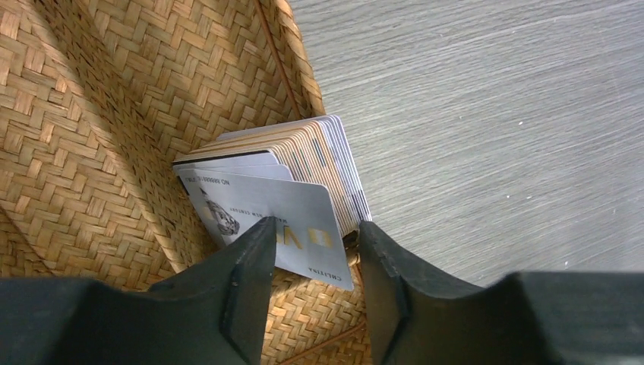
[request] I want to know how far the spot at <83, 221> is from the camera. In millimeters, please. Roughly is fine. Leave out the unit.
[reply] 181
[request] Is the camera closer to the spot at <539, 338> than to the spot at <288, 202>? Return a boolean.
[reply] true
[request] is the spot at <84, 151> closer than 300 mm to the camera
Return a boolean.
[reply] true
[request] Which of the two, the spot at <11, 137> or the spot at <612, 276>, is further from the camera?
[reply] spot at <11, 137>
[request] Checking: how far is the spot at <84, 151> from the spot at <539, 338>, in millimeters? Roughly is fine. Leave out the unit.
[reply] 204
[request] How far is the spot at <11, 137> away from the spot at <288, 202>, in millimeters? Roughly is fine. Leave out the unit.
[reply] 148
